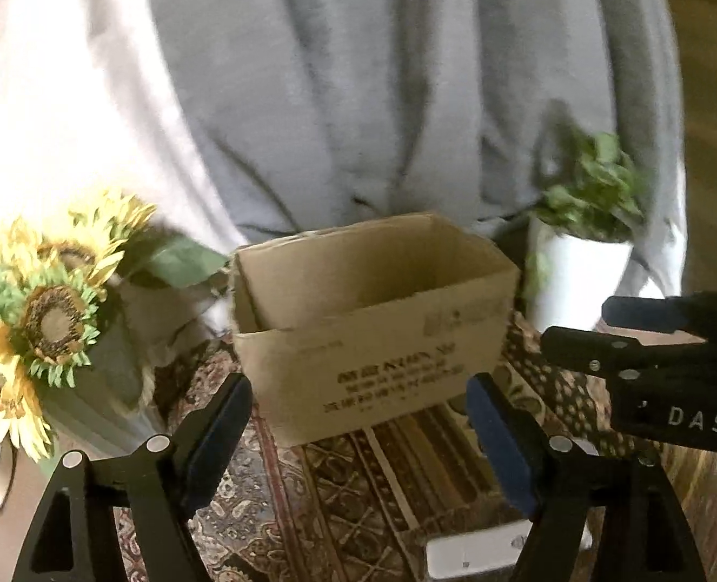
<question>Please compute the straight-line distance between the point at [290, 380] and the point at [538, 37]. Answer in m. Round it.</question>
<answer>Roughly 0.45 metres.</answer>
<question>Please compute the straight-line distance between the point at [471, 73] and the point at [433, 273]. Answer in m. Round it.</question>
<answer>Roughly 0.24 metres.</answer>
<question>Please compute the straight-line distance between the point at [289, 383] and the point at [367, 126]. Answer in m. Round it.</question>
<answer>Roughly 0.26 metres.</answer>
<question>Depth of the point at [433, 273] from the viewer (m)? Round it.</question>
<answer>Roughly 0.41 metres.</answer>
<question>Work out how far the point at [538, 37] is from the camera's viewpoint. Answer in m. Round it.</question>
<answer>Roughly 0.26 metres.</answer>
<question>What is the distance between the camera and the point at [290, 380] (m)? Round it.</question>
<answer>Roughly 0.24 metres.</answer>
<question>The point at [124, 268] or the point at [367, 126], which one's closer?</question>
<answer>The point at [124, 268].</answer>
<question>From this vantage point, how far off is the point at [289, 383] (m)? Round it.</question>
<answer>Roughly 0.24 metres.</answer>
